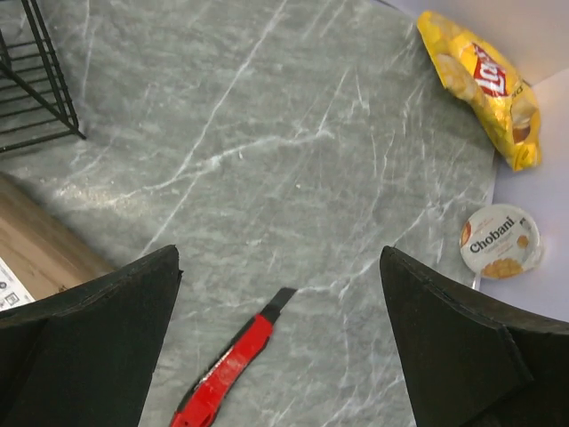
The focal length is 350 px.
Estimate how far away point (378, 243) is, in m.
0.439
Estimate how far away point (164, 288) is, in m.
0.132
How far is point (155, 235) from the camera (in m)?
0.379
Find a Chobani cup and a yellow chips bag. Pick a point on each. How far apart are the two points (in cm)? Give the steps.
Chobani cup: pixel (500, 240), depth: about 43.0 cm
Yellow chips bag: pixel (480, 84), depth: about 41.7 cm
Offset across the image: about 19.1 cm
Depth offset = 43.0 - 41.7 = 1.3 cm
Total distance = sqrt(offset across the image^2 + depth offset^2) = sqrt(19.1^2 + 1.3^2) = 19.1 cm
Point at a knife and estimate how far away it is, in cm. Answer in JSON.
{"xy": [233, 362], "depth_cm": 36.5}
